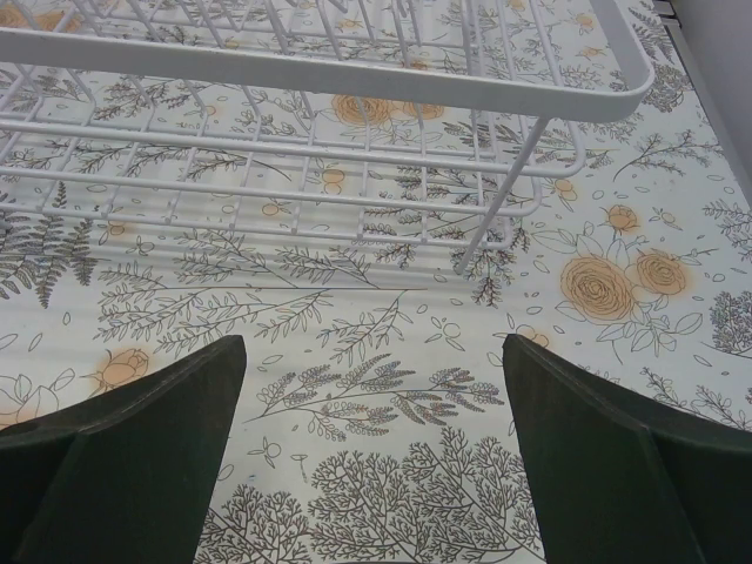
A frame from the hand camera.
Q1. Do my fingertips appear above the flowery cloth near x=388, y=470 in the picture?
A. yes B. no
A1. A

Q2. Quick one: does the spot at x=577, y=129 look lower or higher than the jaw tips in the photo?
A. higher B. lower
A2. A

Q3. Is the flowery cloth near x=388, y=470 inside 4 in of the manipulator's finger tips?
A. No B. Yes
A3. B

